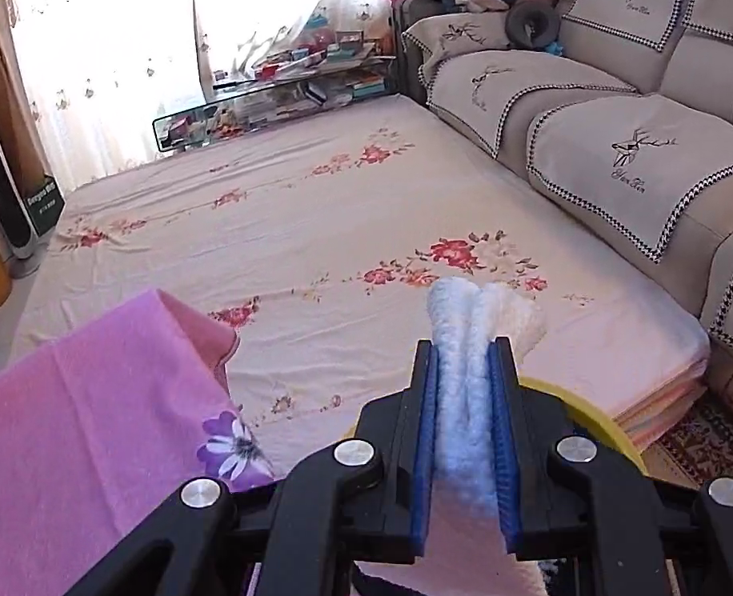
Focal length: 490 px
Distance between point [238, 111] and point [82, 67] please
(a) 0.44 meters
(b) 0.95 meters
(c) 4.53 meters
(d) 2.08 meters
Answer: (b)
How far does point [82, 67] lie from the point of view of this shot?
(a) 2.10 meters
(b) 7.67 meters
(c) 3.23 meters
(d) 4.98 meters
Answer: (a)
Can you measure point [558, 505] to point [98, 72]?
(a) 2.82 meters
(b) 1.33 meters
Answer: (a)
